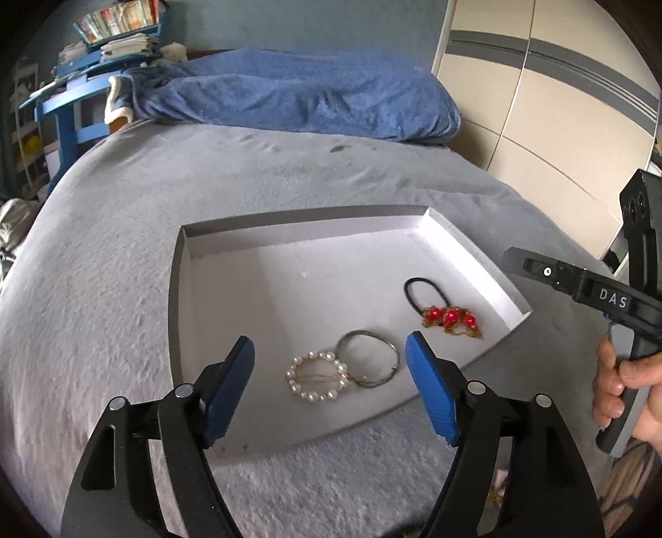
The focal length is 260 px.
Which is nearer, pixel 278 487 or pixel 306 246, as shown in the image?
pixel 278 487

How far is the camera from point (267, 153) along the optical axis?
1.549ft

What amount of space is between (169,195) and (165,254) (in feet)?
0.462

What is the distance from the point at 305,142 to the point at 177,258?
53.1 centimetres

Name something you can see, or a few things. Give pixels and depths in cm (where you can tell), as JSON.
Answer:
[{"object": "pearl ring brooch", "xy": [317, 378]}, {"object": "white tray", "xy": [182, 298], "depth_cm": 16.2}, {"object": "thin metal bangle", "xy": [367, 358]}, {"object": "grey bedspread", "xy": [104, 331]}, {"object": "black hair tie", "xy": [426, 295]}]

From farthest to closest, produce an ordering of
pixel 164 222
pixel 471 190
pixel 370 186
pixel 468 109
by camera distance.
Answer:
pixel 468 109 > pixel 471 190 > pixel 370 186 > pixel 164 222

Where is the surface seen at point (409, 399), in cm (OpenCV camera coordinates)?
(5.4, 8.7, 15.5)

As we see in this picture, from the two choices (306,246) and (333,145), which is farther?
(333,145)

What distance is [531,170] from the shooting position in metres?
0.992

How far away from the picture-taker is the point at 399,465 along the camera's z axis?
11.9 centimetres

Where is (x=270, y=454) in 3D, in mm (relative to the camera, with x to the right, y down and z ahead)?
(-35, 103, 116)

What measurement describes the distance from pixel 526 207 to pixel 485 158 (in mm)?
961

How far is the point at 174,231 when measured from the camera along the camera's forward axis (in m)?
0.244

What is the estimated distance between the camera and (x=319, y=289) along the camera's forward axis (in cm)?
21.8

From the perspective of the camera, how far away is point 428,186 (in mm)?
503

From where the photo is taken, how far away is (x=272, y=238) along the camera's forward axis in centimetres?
24.5

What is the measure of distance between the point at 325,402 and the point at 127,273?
0.211 metres

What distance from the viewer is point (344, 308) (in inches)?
8.17
